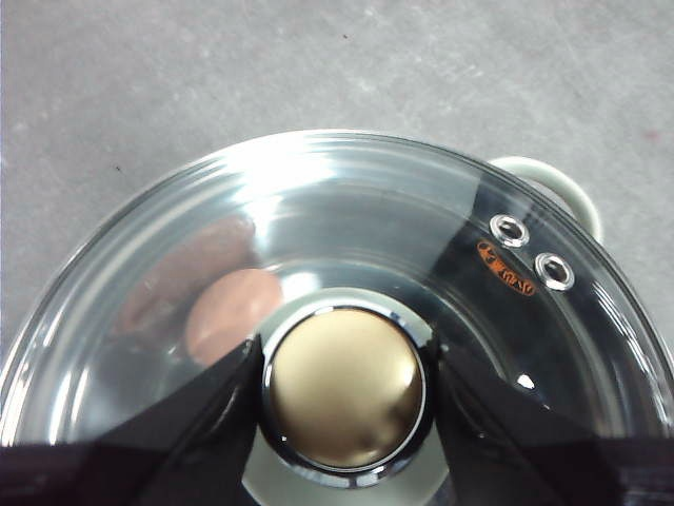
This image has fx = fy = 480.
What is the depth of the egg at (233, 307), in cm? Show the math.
Actual size: about 5.4 cm
Edge pixels: (187, 349), (272, 273)
Apparent size = sqrt((272 - 187)^2 + (349 - 273)^2) = 114 px
Depth = focal length * actual size / apparent size = 480 * 5.4 / 114 = 22.7 cm
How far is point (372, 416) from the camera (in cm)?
10.6
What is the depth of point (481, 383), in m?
0.100
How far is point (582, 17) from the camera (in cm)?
45.9
